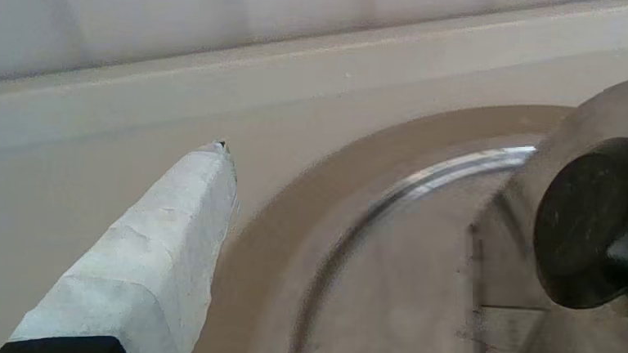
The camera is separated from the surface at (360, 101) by 257mm.
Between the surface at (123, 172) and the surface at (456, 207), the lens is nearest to the surface at (456, 207).
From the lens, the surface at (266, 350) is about 171mm away.
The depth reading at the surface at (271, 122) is 255mm.
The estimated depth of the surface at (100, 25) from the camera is 297mm.
